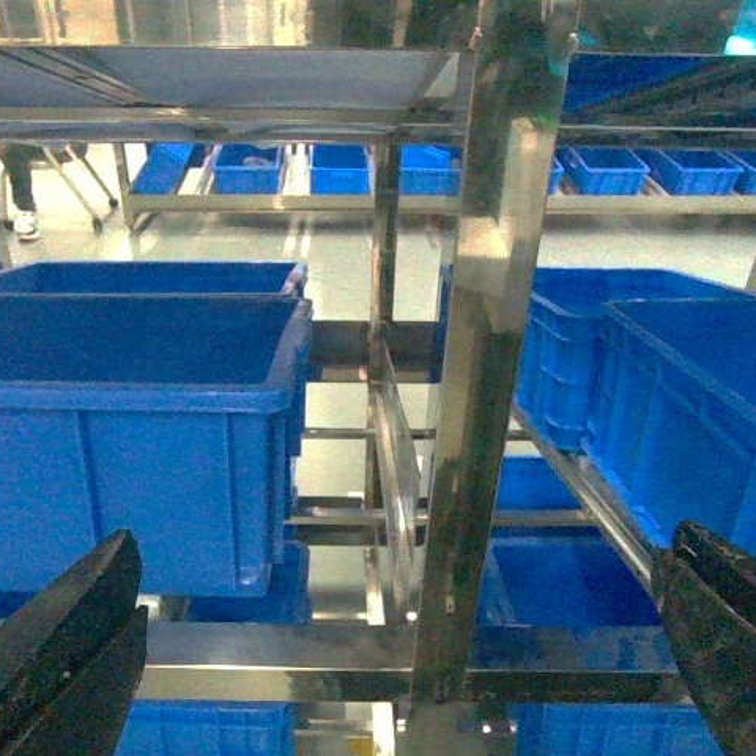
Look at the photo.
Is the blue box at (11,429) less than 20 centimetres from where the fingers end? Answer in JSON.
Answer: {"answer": false}
